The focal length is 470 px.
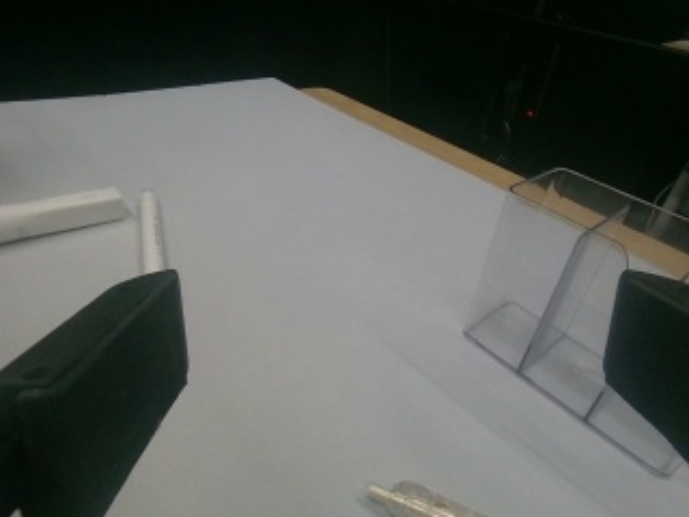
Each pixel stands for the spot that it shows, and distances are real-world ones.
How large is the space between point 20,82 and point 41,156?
0.382 m

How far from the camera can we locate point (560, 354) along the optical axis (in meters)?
0.247

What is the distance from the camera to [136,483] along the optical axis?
195 millimetres

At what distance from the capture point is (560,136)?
1.940 m

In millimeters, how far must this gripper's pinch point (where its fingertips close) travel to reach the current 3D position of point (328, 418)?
141

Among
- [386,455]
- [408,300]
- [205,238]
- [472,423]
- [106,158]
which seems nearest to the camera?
[386,455]

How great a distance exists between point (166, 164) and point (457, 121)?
1521mm

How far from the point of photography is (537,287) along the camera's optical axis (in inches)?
9.57

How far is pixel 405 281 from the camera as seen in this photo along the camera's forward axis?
0.335 meters

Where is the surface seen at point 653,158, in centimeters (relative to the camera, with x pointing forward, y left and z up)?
(161.2, -107.1, 34.8)

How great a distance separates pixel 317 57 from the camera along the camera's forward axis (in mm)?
1277

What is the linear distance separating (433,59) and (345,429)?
1.601m

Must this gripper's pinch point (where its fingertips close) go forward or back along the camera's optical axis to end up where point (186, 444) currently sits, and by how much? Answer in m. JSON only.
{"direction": "forward", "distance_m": 0.099}

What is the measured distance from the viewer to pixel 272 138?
20.60 inches

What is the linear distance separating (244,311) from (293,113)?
38.7cm

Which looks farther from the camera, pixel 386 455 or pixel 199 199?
pixel 199 199

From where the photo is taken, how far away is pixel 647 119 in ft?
5.286

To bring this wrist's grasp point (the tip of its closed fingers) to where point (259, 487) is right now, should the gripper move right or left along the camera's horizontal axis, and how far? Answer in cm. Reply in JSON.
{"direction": "left", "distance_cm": 4.5}

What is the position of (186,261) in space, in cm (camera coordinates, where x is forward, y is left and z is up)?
(32.3, 10.9, -0.2)

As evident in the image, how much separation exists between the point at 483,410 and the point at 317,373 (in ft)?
0.296

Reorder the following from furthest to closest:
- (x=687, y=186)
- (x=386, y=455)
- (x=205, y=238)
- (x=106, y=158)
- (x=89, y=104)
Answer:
(x=687, y=186) → (x=89, y=104) → (x=106, y=158) → (x=205, y=238) → (x=386, y=455)

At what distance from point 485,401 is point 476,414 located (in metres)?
0.011

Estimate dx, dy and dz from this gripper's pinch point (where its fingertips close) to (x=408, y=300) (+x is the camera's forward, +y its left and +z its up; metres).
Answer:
(0.205, -0.034, -0.022)

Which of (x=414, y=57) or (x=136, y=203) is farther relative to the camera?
(x=414, y=57)

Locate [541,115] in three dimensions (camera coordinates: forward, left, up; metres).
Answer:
(2.010, -0.849, 0.618)

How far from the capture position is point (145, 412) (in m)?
0.074

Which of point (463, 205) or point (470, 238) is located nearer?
point (470, 238)
